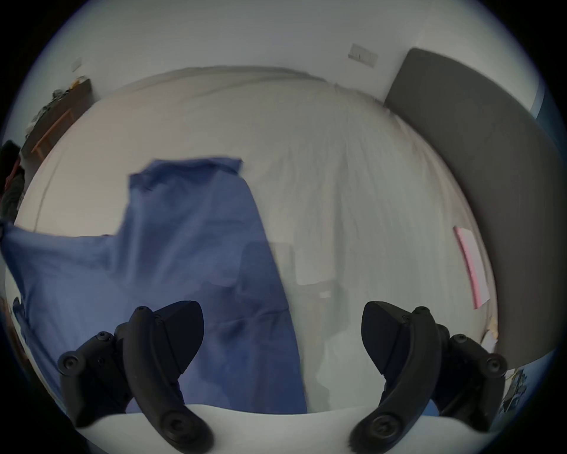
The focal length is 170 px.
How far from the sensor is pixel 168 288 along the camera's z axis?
13.1 cm

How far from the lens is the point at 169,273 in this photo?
0.138 meters

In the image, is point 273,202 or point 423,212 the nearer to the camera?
point 273,202

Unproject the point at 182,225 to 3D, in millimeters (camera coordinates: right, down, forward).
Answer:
(-113, -1, 165)

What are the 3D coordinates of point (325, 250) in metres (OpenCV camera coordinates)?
(0.047, 0.026, 0.183)

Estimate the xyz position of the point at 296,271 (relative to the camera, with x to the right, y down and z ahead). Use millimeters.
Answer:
(13, 45, 166)

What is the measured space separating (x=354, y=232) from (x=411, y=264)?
0.358ft

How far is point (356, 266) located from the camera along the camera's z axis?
0.593 ft

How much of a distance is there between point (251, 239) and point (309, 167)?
0.151m

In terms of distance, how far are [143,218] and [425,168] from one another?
67.9 centimetres

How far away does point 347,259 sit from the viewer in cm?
18.3

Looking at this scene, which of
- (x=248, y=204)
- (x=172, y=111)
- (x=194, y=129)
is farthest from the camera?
(x=172, y=111)

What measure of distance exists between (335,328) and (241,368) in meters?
0.097

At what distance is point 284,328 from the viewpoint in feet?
0.439

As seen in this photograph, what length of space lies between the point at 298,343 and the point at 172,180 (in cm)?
24.2

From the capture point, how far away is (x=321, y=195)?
8.81 inches

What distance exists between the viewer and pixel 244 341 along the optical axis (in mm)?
123

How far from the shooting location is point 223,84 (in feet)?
1.355

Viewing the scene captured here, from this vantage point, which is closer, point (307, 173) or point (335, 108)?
point (307, 173)

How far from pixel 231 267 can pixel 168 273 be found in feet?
0.221

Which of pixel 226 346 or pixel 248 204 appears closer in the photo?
pixel 226 346

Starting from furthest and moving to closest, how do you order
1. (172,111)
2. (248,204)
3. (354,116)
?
1. (354,116)
2. (172,111)
3. (248,204)

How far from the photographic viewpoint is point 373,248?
198 mm
